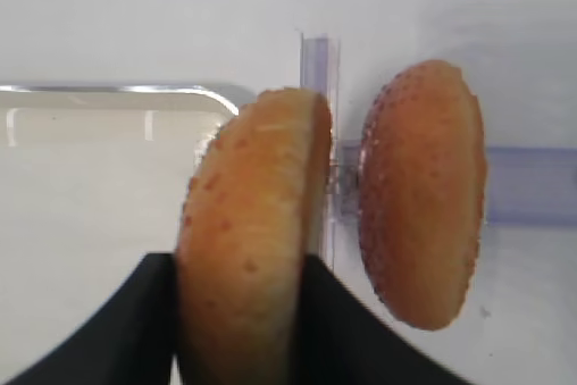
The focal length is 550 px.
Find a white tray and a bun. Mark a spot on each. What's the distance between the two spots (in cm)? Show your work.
White tray: pixel (16, 202), depth ≈ 29.7 cm
Bun: pixel (423, 174), depth ≈ 16.6 cm
Difference across the image ≈ 17.3 cm
Depth difference = 29.7 − 16.6 = 13.1 cm
Straight-line distance = √(difference across the image² + depth difference²) = √(17.3² + 13.1²) = 21.7 cm
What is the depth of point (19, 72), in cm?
28.8
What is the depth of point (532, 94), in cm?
23.7
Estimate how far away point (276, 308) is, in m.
0.09
